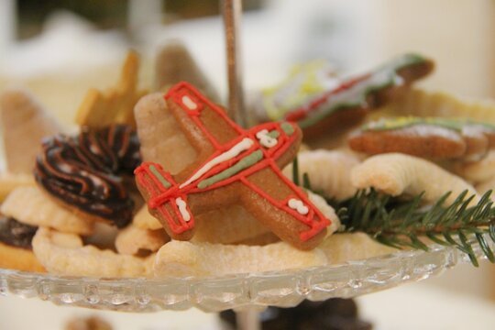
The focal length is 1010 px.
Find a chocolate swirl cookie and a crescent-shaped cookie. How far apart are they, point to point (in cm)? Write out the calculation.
Chocolate swirl cookie: at (92, 170), depth ≈ 41.3 cm
Crescent-shaped cookie: at (409, 178), depth ≈ 39.9 cm
Difference in the image plane ≈ 12.7 cm
Depth difference = 41.3 - 39.9 = 1.4 cm
Total distance = √(difference in the image plane² + depth difference²) = √(12.7² + 1.4²) = 12.8 cm
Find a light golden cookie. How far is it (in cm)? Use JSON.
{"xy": [231, 258], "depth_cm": 37.9}
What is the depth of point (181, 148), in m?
0.407
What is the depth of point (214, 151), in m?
0.387
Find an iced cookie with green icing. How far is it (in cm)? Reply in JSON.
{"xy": [345, 96], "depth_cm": 47.4}
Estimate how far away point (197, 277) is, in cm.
36.5
